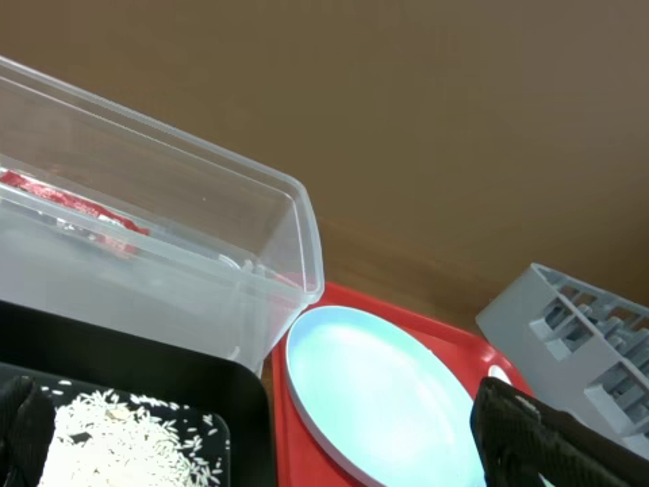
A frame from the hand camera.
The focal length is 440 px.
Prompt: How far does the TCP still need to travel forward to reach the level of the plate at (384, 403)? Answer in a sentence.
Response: Along the gripper's pointing direction, the plate at (384, 403) lies ahead of the fingertips by 20.1 cm.

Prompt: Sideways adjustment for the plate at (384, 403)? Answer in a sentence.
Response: Laterally, the plate at (384, 403) lies away from the gripper tips by 10.2 cm right.

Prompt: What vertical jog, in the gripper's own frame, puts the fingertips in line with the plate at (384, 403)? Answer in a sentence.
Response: In the gripper's own frame, the vertical correction needed to align with the plate at (384, 403) is 21.0 cm down.

